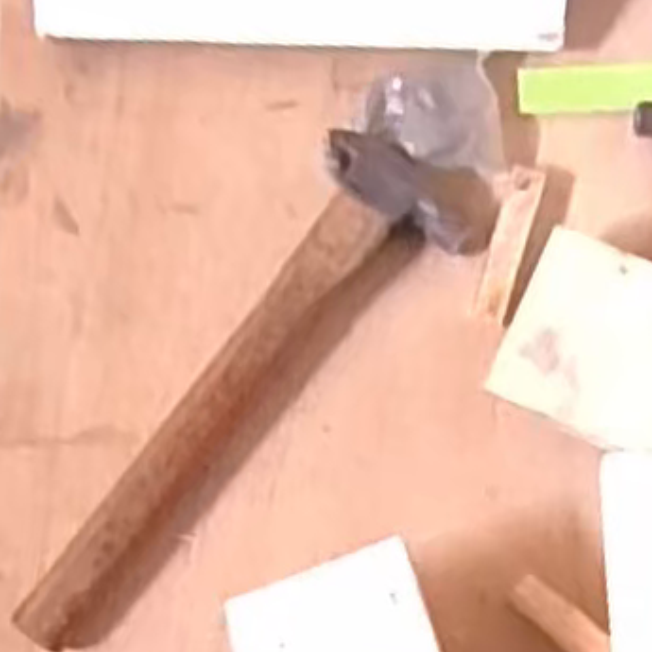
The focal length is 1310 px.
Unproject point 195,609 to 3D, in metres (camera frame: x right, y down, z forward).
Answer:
(-0.066, 0.144, 0.660)

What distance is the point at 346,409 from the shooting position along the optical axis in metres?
0.679

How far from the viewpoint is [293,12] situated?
2.366 feet

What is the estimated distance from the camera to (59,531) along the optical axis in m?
0.672

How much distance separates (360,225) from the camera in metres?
0.677

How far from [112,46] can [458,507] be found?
0.312m

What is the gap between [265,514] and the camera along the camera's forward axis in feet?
2.198

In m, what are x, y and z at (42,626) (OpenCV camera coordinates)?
(-0.140, 0.149, 0.645)

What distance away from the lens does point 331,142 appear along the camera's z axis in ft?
2.256

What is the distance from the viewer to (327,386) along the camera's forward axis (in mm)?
683

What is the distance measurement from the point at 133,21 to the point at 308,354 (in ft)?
0.672

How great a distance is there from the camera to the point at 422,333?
677 mm

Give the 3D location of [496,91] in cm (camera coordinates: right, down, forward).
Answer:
(9.0, -12.2, 69.9)

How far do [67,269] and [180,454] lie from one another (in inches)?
4.88

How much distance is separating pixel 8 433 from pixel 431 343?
0.736 ft

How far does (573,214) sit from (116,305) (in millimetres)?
248

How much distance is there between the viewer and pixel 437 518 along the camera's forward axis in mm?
646

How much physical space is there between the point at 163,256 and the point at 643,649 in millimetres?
320
